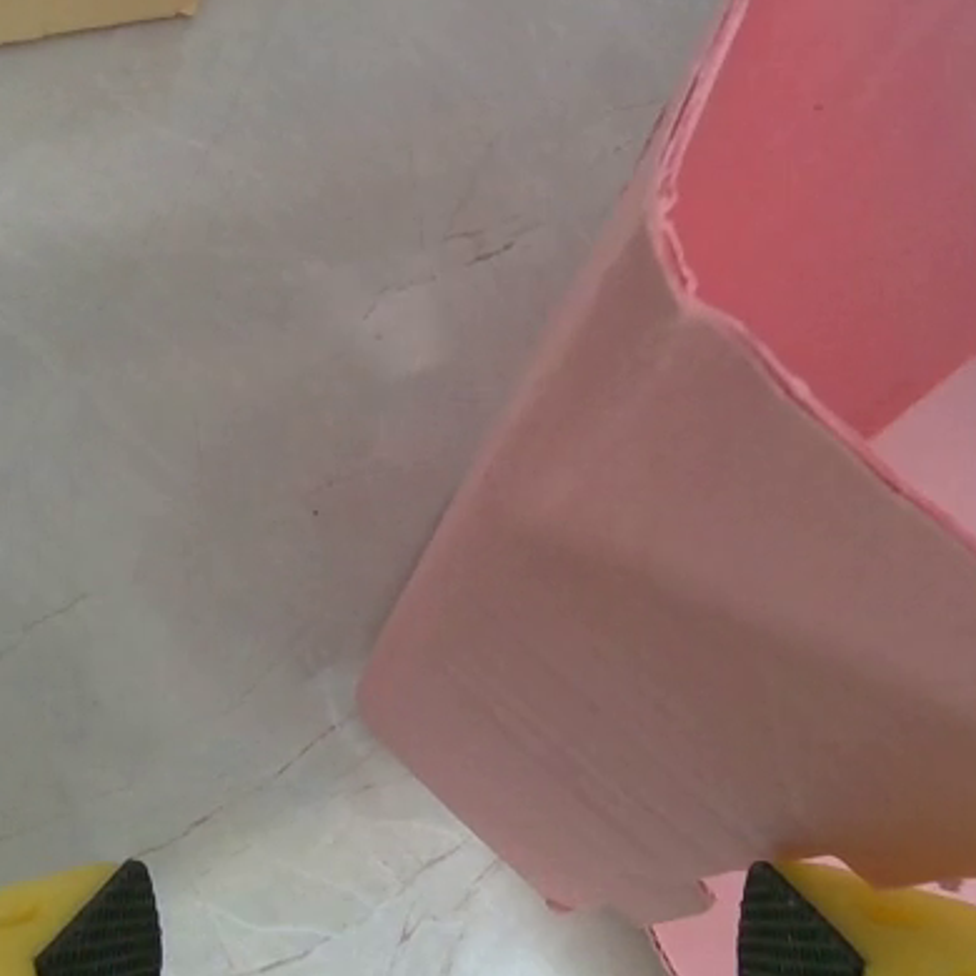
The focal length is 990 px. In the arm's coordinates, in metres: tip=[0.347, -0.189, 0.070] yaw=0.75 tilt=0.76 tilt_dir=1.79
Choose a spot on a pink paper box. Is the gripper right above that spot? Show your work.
Pink paper box: pixel (849, 564)
Going straight down, the gripper lands at: (284, 853)
Gap right in the picture ≈ 0.007 m
Gap up in the picture ≈ 0.028 m
Picture right, in the arm's axes = (cos(yaw), sin(yaw)) = (cos(0.75), sin(0.75)) = (0.732, 0.682)
Picture up, in the arm's axes = (-sin(yaw), cos(yaw)) = (-0.682, 0.732)
Move = gap right × picture right + gap up × picture up = 0.007 × (0.732, 0.682) + 0.028 × (-0.682, 0.732) = (-0.014, 0.025) m
Target = tip + move = (0.347, -0.189) + (-0.014, 0.025) = (0.333, -0.164) m
Length of the move = √((-0.014)² + 0.025²) = 0.029 m
Lined up (within 0.02 m)? 0.029 ≥ 0.02, so no
